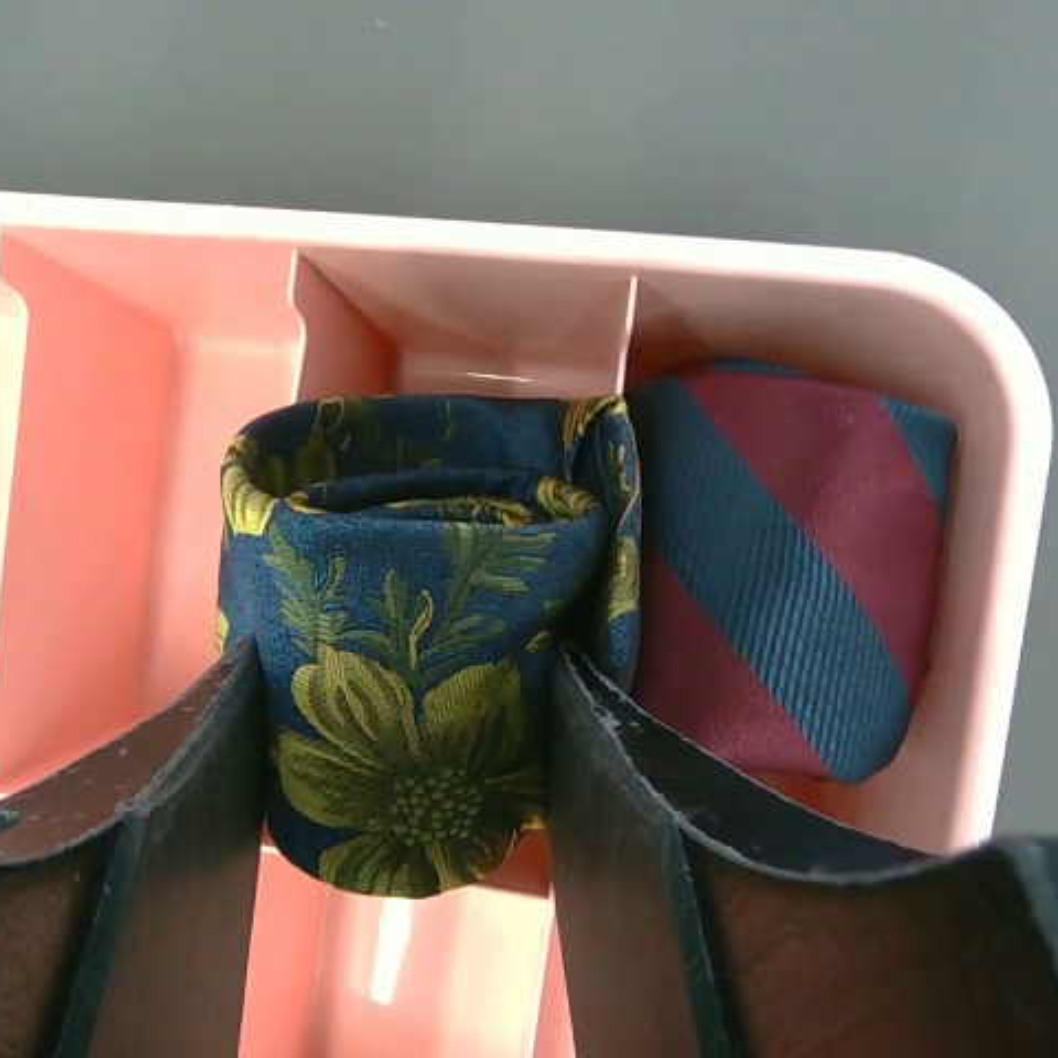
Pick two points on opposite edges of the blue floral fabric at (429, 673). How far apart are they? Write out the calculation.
Actual span ≈ 7.8 cm
Endpoints: (429, 397), (429, 893)
Apparent span = 893 - 397 = 496 px
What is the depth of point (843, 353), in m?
0.159
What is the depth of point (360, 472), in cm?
14.6
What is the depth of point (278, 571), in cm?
11.6
